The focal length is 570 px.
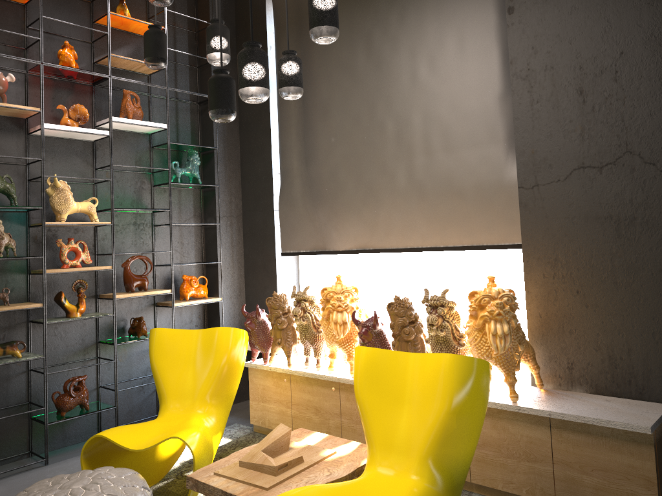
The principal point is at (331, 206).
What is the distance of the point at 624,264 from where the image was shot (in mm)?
2948

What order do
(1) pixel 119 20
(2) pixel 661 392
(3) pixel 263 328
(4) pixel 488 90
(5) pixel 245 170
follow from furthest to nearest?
(5) pixel 245 170 → (1) pixel 119 20 → (3) pixel 263 328 → (4) pixel 488 90 → (2) pixel 661 392

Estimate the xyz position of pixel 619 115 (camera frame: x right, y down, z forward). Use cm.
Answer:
(150, -47, 298)

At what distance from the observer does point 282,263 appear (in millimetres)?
5066

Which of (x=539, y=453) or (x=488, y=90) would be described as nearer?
(x=539, y=453)

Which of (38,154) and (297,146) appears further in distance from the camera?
(297,146)

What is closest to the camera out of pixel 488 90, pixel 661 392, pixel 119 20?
pixel 661 392

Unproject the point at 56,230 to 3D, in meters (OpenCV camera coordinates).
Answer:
(-2.04, 0.18, 4.24)

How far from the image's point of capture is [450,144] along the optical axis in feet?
12.8

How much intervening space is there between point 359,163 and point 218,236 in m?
1.53

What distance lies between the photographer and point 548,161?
322cm

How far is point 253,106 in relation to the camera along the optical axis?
5260mm

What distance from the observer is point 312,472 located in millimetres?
2712

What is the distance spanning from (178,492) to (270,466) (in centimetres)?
94

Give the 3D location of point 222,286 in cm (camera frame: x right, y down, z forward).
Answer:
(-95, 70, 499)

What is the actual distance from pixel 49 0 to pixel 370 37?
245 centimetres

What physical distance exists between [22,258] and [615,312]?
11.9 ft

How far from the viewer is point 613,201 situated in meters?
2.99

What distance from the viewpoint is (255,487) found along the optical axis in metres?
2.56

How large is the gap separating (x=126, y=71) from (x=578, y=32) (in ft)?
11.4

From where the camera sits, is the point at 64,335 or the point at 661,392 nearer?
the point at 661,392

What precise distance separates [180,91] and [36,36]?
1125mm

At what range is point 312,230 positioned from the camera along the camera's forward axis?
15.5 ft
